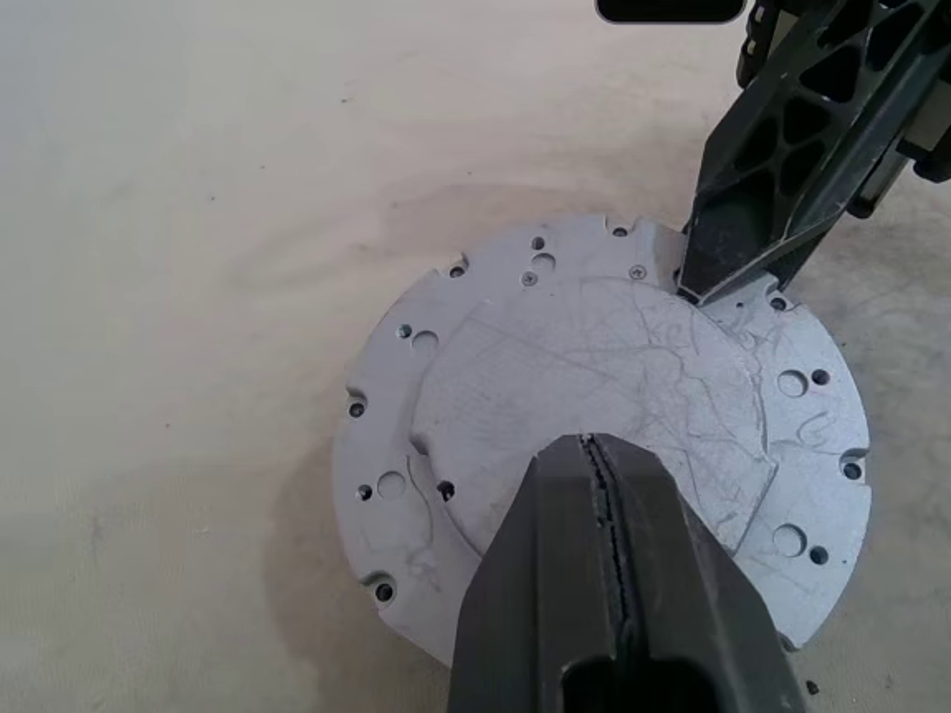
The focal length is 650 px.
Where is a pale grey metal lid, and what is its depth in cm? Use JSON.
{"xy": [556, 331], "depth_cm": 12.1}
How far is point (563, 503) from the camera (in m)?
0.07
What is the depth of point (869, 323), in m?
0.17
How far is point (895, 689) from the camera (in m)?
0.11
